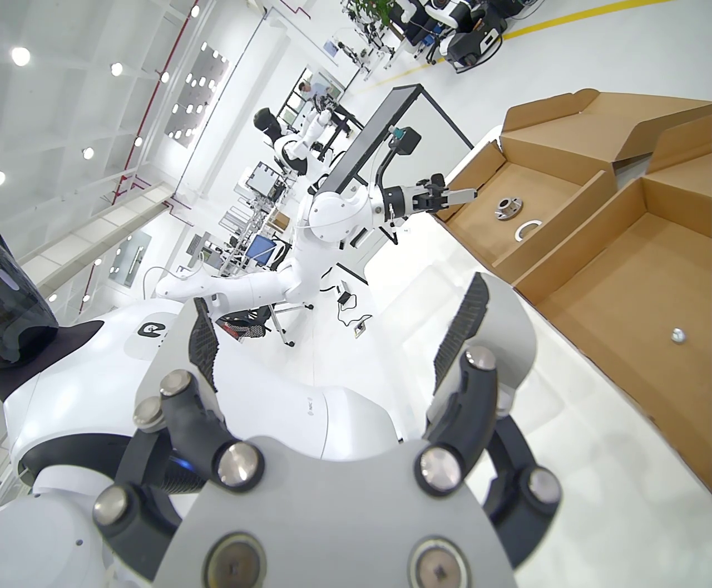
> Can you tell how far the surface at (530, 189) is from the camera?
0.536 metres.
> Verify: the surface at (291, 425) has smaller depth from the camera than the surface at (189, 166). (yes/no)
Yes.
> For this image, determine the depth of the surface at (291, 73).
4.961 metres.
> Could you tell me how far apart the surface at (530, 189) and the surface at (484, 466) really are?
0.526 metres.
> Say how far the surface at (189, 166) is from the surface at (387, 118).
6.130 metres.
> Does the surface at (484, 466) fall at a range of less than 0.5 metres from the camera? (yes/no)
Yes.
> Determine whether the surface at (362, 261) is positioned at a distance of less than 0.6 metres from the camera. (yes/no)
No.
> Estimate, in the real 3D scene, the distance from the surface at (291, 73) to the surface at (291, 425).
6.289 metres.
